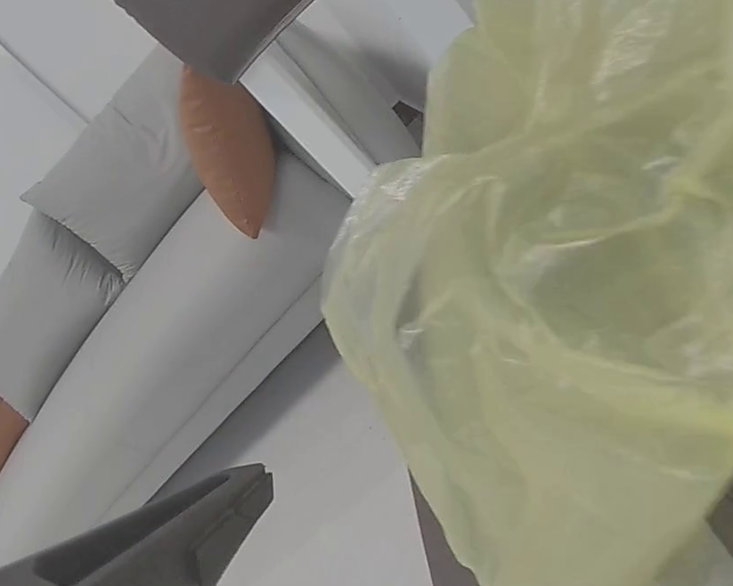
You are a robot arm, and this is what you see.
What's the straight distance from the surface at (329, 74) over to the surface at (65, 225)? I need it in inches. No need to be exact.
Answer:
39 inches
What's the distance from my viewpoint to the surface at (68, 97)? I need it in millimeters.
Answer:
1386 millimeters
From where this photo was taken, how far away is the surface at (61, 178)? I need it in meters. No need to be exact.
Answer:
1.23 meters
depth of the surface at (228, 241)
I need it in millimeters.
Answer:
900 millimeters
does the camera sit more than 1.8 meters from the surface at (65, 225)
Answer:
no
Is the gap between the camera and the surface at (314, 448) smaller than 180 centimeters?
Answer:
yes
